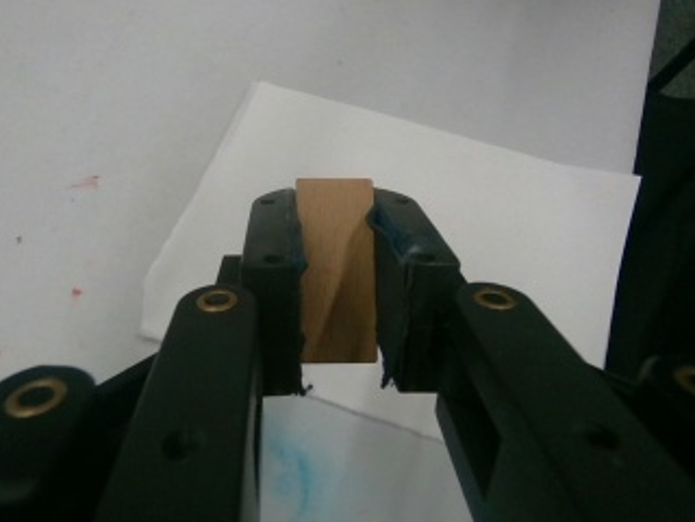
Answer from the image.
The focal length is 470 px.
What depth does the camera see the small wooden block @ (337, 266) at? I need it in cm. A rough figure will do. Leave out the unit.
10
nearer the camera? pixel (439, 46) or pixel (398, 475)
pixel (398, 475)
how far away is pixel (537, 201) from the small wooden block @ (337, 266)
I need it in cm. A rough figure will do. Leave out the unit.
11
For this image, is pixel (537, 201) less than 30 centimeters away from the camera? Answer yes or no.
Yes.
